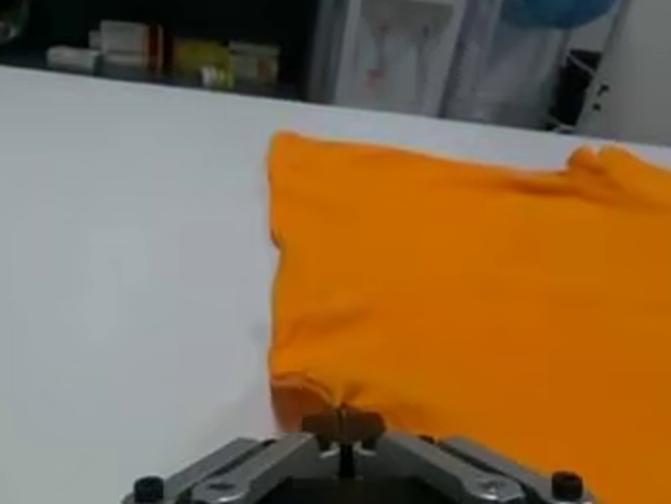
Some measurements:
Which is closest to the camera between the point at column 498, row 89 and the point at column 14, row 72?

the point at column 14, row 72

Which is closer to where the photo was taken from, the point at column 187, row 420 or the point at column 435, row 102?

the point at column 187, row 420

I'm trying to figure out if the point at column 520, row 2 or the point at column 498, row 268 is closer to the camera. Which?

the point at column 498, row 268

Report the depth value at the point at column 179, row 79. [meters]

~1.77m

what's the real distance the point at column 179, row 79 to the point at column 14, row 72
[meters]

~1.15m

Kindly provide the distance between the point at column 435, row 102 and the point at column 498, row 268. [meters]

~1.35m

